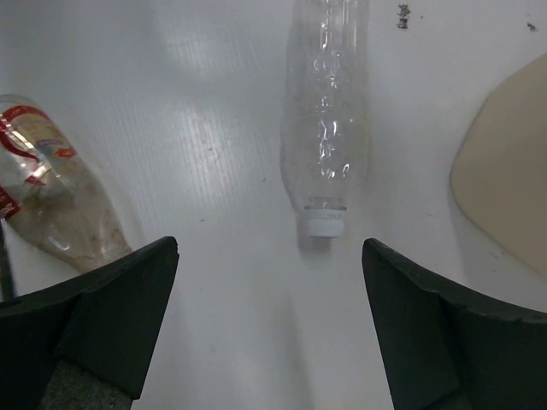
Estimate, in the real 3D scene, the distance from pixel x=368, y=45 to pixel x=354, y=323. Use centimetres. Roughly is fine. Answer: 26 centimetres
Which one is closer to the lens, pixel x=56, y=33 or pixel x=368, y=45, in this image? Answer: Pixel x=56, y=33
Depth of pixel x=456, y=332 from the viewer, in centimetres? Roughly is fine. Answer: 7 centimetres
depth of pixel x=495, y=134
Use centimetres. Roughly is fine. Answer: 28 centimetres
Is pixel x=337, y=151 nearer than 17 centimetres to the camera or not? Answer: No
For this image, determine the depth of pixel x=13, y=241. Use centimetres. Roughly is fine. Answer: 24 centimetres
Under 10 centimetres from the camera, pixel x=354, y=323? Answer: No
